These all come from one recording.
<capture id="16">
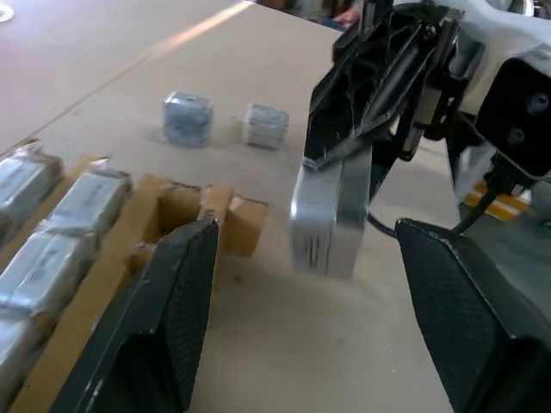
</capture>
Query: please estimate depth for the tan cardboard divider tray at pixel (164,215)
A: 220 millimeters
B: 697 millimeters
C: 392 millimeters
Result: A
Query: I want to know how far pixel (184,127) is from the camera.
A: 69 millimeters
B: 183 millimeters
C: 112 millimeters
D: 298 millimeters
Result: D
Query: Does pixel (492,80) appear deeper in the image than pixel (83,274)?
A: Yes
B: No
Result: B
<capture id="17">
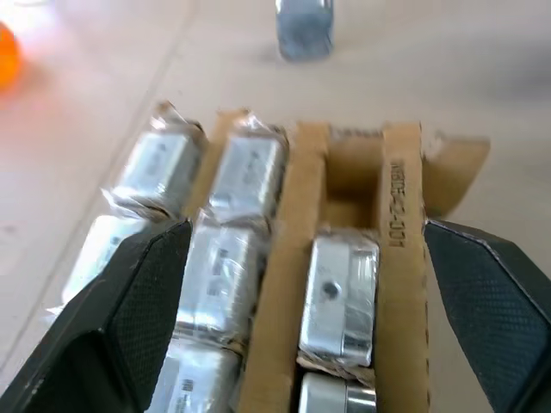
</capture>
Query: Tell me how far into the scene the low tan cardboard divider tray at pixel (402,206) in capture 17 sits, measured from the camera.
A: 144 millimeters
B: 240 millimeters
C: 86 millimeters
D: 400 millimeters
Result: A
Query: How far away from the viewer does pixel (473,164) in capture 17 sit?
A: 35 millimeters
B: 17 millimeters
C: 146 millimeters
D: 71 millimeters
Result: C
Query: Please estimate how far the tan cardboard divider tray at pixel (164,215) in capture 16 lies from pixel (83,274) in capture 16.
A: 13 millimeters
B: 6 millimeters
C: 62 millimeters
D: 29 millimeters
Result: C
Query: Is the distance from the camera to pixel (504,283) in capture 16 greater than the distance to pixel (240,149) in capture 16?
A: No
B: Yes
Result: A
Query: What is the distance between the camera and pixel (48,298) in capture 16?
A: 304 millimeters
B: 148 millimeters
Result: B
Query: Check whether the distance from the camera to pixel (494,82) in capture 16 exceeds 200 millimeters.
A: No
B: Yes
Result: A
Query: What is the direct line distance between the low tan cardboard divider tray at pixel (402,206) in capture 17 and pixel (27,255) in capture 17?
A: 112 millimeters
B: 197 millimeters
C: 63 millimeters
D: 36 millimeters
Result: B
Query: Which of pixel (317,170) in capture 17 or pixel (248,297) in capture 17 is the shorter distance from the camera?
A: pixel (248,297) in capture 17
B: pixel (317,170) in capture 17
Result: A
